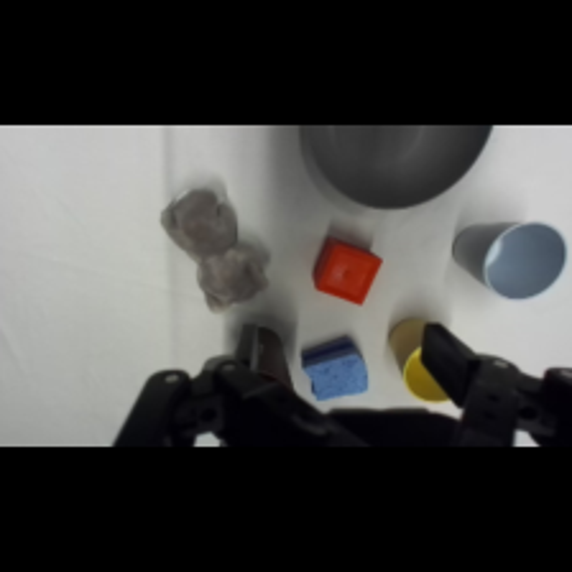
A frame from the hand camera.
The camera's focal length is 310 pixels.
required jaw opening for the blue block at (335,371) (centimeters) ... 7
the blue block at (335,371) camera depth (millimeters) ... 381
